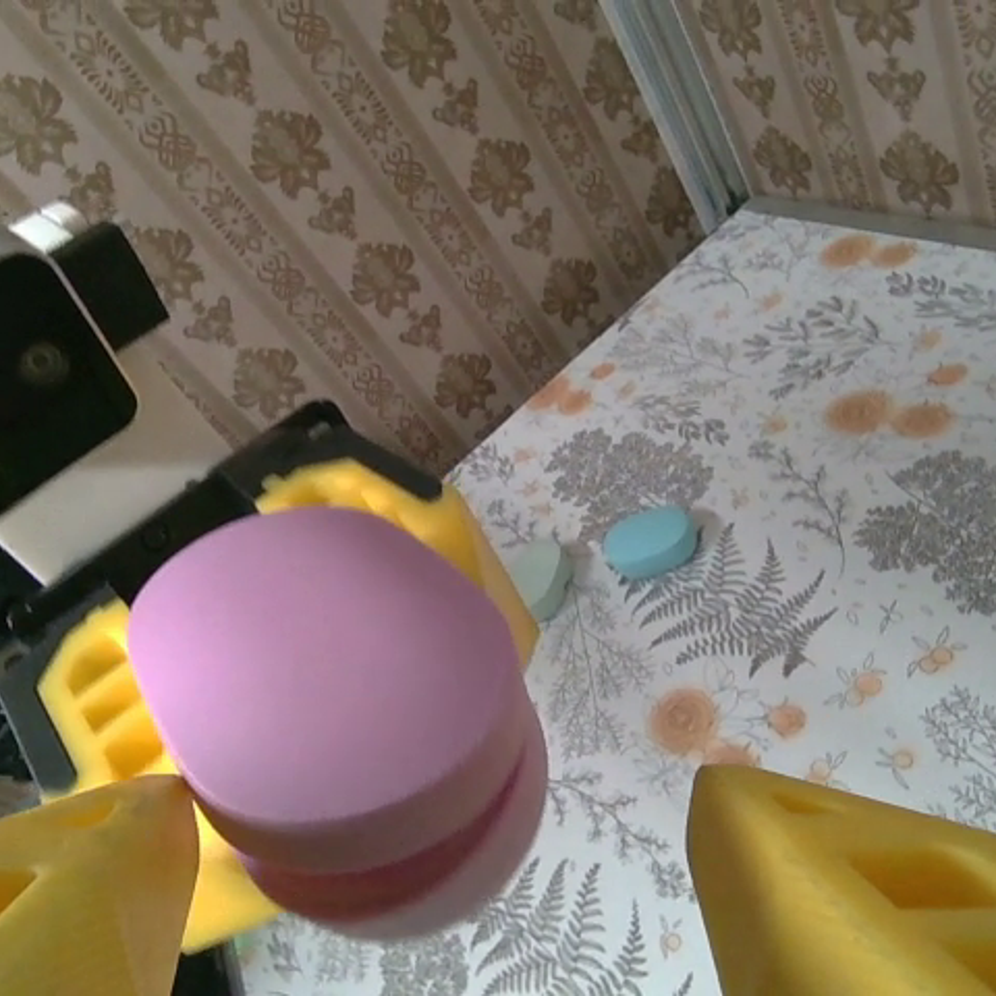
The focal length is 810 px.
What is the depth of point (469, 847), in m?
0.09
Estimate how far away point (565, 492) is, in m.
0.65
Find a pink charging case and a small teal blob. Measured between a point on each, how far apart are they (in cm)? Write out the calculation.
Pink charging case: pixel (333, 683), depth ≈ 9.0 cm
Small teal blob: pixel (646, 544), depth ≈ 52.9 cm
Gap across the image ≈ 15.0 cm
Depth gap = 52.9 - 9.0 = 43.9 cm
Distance = √(gap across the image² + depth gap²) = √(15.0² + 43.9²) = 46.4 cm
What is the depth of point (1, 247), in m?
0.14
